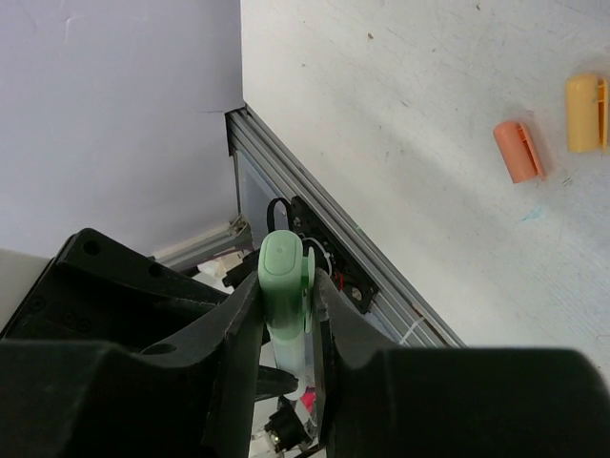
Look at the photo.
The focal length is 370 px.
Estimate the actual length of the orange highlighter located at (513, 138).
Roughly 39 mm.
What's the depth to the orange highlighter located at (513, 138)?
Roughly 234 mm.
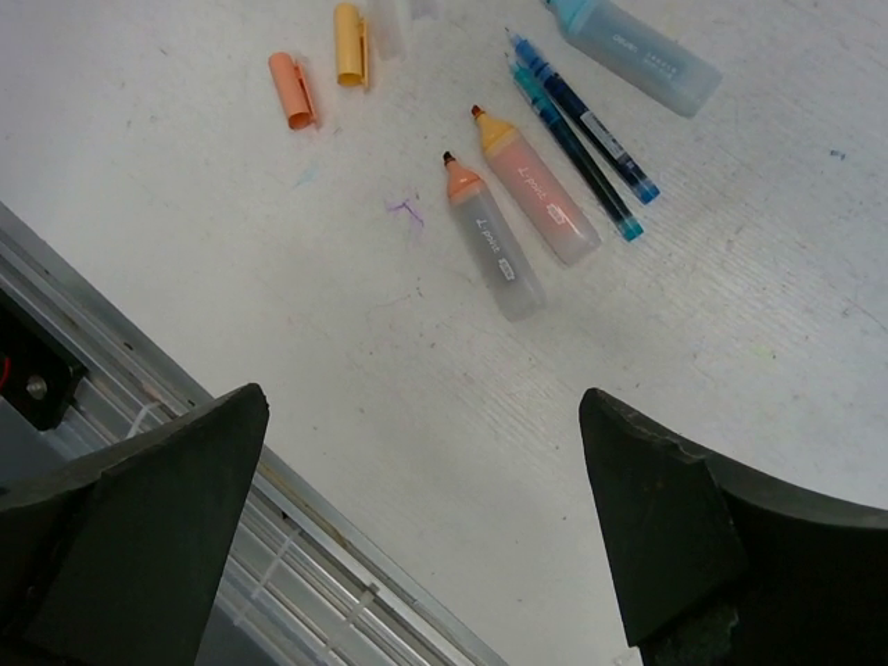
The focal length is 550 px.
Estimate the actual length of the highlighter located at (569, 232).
Roughly 104 mm.
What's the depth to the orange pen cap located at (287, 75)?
Roughly 321 mm.
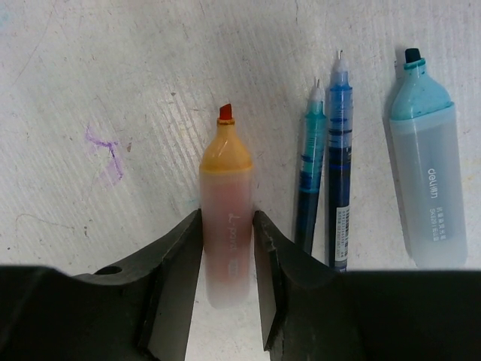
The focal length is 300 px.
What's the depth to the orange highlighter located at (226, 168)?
Roughly 124 mm.
